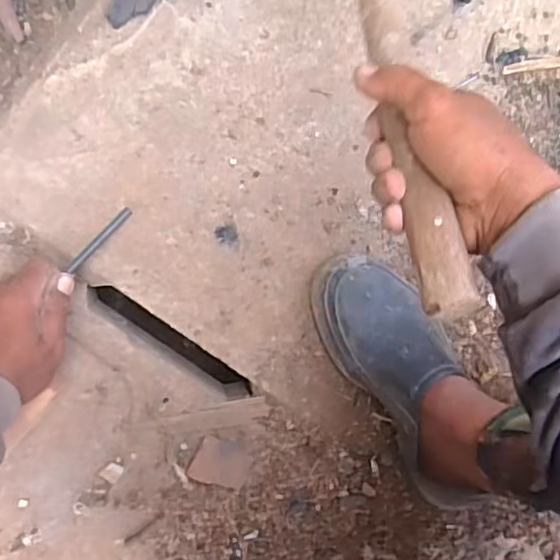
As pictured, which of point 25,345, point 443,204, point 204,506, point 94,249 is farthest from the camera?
point 204,506

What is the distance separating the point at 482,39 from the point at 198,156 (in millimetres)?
317

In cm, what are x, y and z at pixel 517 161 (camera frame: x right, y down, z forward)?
(13.2, -6.6, 34.5)

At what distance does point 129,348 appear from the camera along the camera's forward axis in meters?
0.624

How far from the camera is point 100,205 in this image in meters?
0.609

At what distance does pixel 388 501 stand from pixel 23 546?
0.369 m

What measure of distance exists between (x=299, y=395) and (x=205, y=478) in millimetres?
127

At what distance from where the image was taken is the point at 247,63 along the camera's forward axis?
0.614m

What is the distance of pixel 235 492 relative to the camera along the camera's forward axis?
2.133 feet

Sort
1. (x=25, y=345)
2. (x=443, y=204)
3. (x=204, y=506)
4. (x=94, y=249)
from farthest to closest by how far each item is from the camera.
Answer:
(x=204, y=506)
(x=94, y=249)
(x=25, y=345)
(x=443, y=204)

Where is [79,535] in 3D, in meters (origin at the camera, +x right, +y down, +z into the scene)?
(-0.199, 0.255, 0.634)

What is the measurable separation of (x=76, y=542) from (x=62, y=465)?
8.1cm

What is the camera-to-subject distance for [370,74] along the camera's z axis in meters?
0.402

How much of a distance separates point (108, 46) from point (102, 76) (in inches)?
1.11

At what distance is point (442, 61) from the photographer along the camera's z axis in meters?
0.637

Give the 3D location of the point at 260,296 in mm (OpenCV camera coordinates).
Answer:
(-19, 17, 641)

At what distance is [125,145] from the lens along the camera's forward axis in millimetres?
607

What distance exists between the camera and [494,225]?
358mm

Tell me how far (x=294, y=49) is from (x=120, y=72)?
0.547 feet

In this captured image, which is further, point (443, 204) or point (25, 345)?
point (25, 345)

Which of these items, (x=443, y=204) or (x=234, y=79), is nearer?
(x=443, y=204)

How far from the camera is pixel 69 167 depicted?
1.979ft

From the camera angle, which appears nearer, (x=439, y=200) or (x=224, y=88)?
(x=439, y=200)
